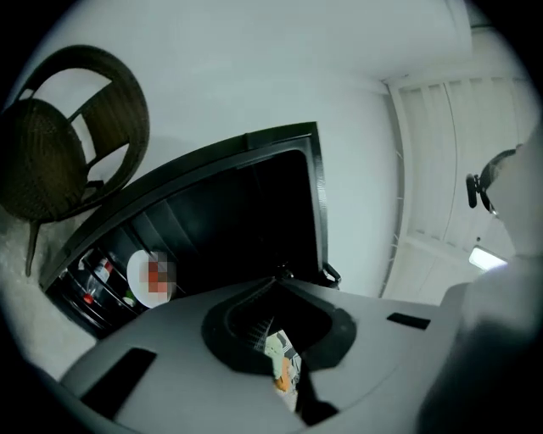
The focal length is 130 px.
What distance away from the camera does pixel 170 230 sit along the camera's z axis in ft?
1.265

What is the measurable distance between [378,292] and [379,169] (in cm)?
273.2

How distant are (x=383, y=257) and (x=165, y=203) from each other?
7.910 ft

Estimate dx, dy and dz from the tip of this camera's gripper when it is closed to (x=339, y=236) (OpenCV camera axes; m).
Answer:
(0.561, 0.124, 0.881)

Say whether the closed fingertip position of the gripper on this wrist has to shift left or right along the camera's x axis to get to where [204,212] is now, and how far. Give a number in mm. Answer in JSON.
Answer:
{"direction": "left", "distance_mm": 243}

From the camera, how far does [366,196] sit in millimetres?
962

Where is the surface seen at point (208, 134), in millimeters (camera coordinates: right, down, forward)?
(-313, -402, 525)

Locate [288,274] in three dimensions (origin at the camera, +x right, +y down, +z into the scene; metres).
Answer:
(0.043, 0.150, 0.309)

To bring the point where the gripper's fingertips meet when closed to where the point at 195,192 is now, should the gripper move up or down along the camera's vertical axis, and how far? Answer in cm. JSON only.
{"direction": "up", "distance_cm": 13.0}

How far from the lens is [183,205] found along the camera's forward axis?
0.379 metres

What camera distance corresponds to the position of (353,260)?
117.8 cm

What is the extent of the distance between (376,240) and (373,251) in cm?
16.2

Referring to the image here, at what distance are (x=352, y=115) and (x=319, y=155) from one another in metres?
0.977

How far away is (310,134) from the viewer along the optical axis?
15.9 centimetres

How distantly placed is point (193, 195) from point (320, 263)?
1.402 ft

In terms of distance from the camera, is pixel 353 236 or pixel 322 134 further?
pixel 353 236

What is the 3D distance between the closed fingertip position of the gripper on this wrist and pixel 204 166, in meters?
0.140

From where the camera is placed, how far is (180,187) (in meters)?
0.129

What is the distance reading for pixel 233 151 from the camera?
135 mm

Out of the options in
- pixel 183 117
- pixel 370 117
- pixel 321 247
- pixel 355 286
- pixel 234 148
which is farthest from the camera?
pixel 355 286

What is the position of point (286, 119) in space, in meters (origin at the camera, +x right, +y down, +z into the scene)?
(0.079, -0.537, 0.603)

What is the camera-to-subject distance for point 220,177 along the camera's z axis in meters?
0.397

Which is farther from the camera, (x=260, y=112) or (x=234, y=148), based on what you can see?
(x=260, y=112)

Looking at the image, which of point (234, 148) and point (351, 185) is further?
point (351, 185)

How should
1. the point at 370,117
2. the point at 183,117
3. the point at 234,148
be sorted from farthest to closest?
the point at 370,117 > the point at 183,117 > the point at 234,148

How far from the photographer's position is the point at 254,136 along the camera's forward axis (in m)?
0.136

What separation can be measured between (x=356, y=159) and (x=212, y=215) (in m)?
1.035
